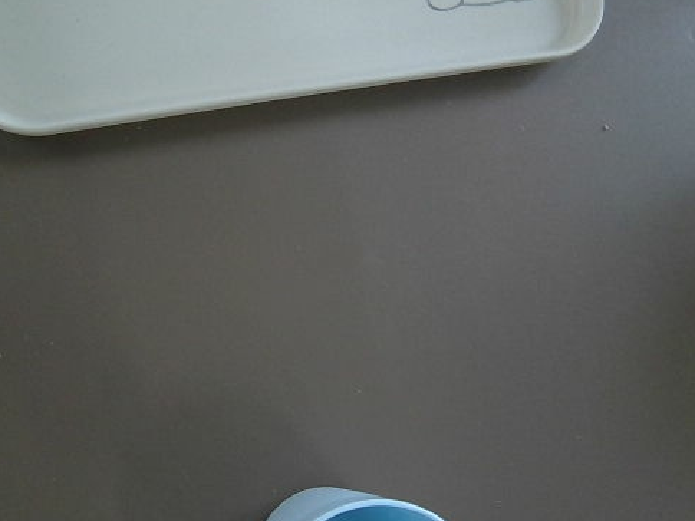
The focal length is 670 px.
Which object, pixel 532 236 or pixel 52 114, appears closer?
pixel 52 114

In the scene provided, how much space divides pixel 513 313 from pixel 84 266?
0.19 m

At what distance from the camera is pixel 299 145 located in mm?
304

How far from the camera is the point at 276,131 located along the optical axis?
0.30 m

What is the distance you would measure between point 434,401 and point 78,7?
0.23 metres

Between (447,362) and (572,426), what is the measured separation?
0.07 m

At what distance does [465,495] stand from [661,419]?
10.8cm

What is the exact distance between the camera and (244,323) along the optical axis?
0.28 metres

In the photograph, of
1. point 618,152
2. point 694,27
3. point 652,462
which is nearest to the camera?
point 652,462

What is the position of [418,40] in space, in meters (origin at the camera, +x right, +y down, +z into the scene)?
(0.034, -0.105, 0.326)

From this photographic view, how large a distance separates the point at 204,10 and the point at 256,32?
0.080ft

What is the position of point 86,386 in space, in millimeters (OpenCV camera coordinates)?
(-105, 51, 264)

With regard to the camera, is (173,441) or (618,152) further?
(618,152)

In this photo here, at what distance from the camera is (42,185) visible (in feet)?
0.89

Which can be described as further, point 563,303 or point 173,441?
point 563,303

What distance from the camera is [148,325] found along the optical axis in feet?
0.90

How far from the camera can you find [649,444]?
32.5 centimetres

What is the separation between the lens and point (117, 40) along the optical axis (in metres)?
0.29

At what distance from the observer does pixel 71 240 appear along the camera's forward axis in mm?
272

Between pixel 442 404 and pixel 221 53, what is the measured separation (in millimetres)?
186

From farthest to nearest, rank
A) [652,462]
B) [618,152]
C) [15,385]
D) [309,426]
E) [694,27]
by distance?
1. [694,27]
2. [618,152]
3. [652,462]
4. [309,426]
5. [15,385]

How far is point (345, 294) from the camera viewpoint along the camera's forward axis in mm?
298

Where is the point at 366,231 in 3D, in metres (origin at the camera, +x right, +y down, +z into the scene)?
(0.009, -0.013, 0.306)
